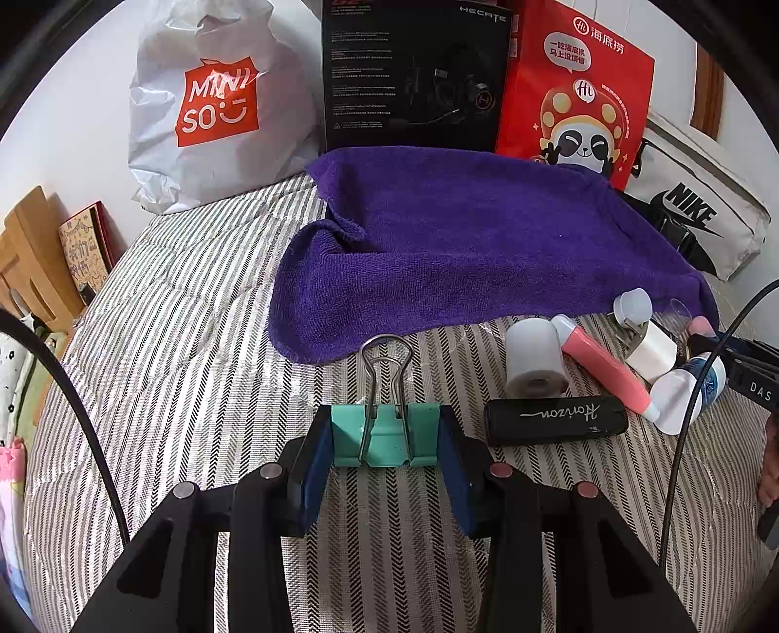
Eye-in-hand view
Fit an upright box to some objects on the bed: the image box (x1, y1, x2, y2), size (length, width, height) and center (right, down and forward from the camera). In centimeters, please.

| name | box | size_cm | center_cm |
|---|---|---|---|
| white paper roll | [506, 318, 569, 398] | [3.1, 2.8, 2.6] | [6.7, 2.2, 12.8] |

